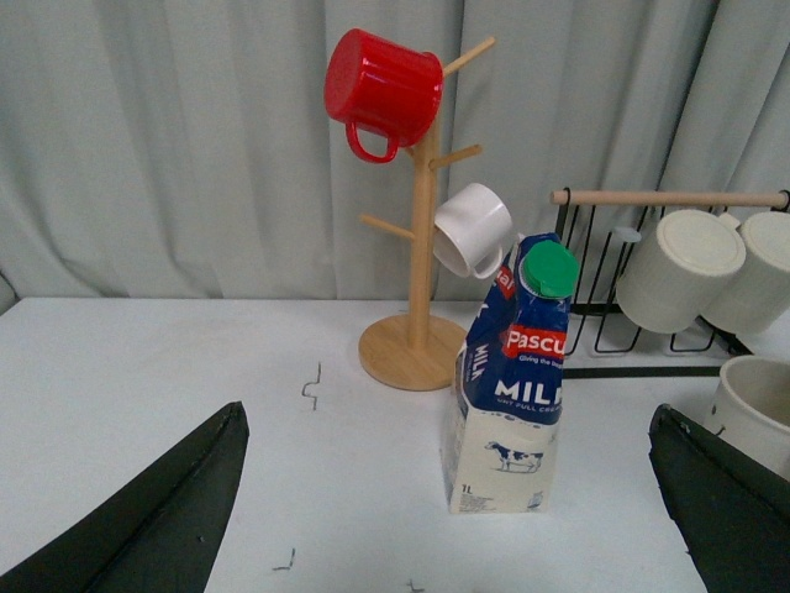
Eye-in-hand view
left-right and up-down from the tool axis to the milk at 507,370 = 6 cm to the right / 11 cm down
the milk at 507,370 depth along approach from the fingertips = 15 cm
